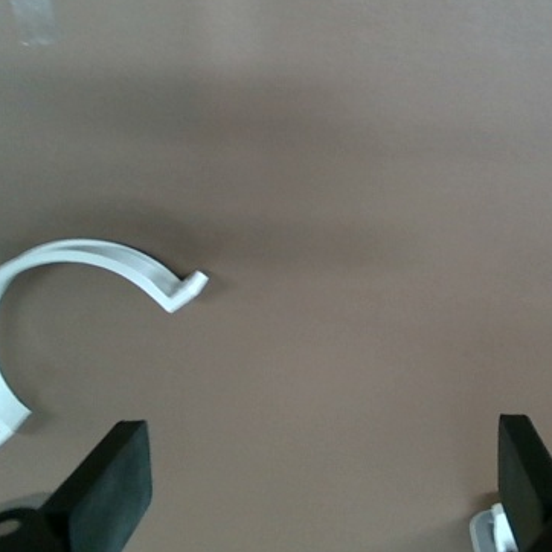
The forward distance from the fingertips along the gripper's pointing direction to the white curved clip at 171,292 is 22.3 cm.
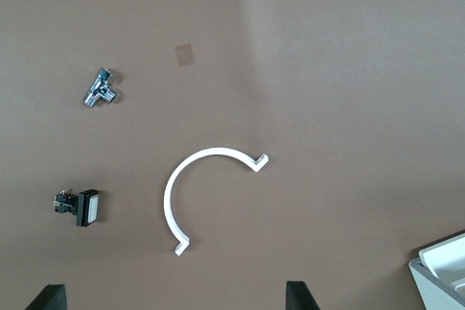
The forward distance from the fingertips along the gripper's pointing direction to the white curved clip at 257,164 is 38.0 cm.
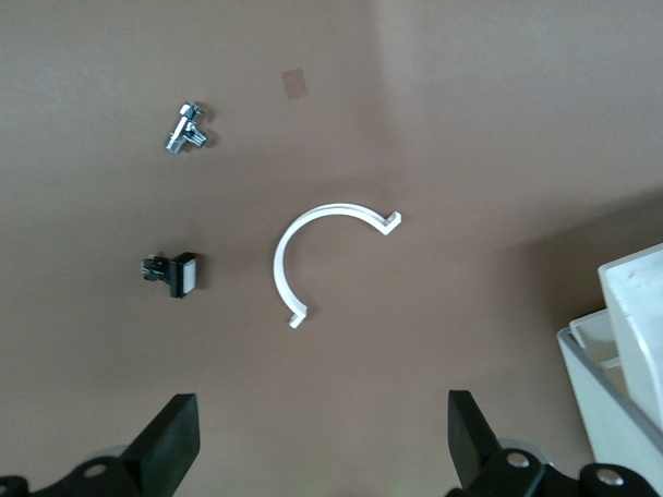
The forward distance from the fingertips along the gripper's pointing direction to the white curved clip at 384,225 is 34.6 cm.
